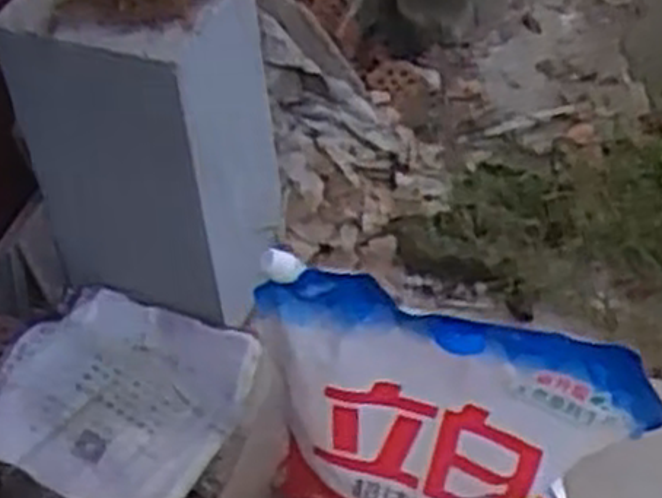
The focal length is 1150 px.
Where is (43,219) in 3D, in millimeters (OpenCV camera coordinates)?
(-440, -44, 1742)

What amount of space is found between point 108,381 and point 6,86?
474 millimetres

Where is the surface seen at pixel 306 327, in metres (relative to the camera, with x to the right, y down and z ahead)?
(-0.021, 0.068, 1.004)

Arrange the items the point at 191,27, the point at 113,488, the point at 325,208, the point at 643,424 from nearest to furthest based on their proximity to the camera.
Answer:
the point at 643,424 < the point at 191,27 < the point at 113,488 < the point at 325,208

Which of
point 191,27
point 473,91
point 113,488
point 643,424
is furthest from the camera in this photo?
point 473,91

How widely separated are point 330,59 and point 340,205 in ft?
0.84

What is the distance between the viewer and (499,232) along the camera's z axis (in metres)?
2.00

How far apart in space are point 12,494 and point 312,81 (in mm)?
841

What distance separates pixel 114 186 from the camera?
5.434ft

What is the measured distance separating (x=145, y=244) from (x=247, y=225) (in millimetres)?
157

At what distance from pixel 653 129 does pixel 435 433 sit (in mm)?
1386

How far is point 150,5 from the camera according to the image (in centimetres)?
145.2

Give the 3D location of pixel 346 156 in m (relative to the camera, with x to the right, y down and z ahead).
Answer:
(0.027, -0.162, 2.031)

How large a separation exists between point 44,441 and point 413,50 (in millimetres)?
1205

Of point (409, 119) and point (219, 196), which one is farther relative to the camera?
point (409, 119)

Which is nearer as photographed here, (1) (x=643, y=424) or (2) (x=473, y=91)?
(1) (x=643, y=424)

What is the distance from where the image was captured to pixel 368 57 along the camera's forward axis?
231.2cm

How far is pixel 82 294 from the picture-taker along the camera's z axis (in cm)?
181.7

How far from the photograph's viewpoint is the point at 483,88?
2.25 meters

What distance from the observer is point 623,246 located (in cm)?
199.6

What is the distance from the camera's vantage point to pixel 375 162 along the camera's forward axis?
2043 millimetres

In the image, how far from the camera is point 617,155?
2187 mm
